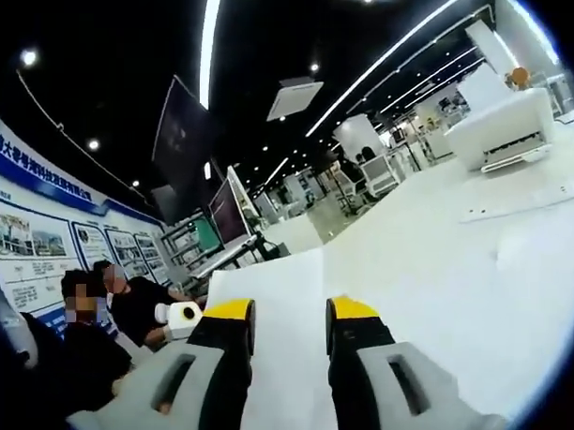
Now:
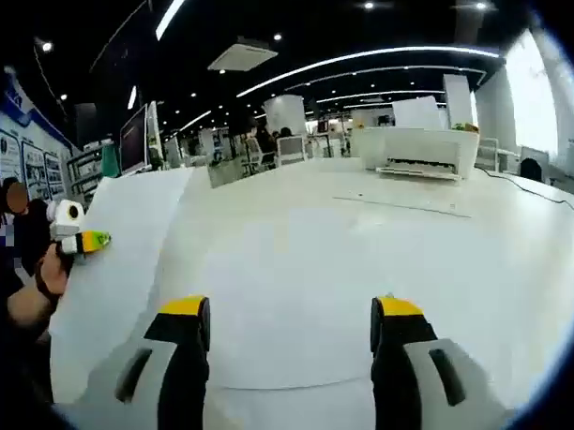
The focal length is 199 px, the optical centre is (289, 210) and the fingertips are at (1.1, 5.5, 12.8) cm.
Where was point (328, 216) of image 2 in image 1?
[465, 254]
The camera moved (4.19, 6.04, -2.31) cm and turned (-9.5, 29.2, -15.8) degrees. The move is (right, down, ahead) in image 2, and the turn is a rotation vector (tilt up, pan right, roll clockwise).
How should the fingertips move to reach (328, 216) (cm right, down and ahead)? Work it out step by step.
Same point in image 1: (465, 254)
Lens distortion: too large to triangulate
Depth by eye ≈ 32.4 cm
Right of the camera ≈ 6.5 cm
Down from the camera ≈ 1.0 cm
Offset = (right, down, depth) - fingertips = (6.5, 1.0, 32.4) - (1.1, 5.5, 12.8) = (5.4, -4.5, 19.6) cm
Between the fingers? no
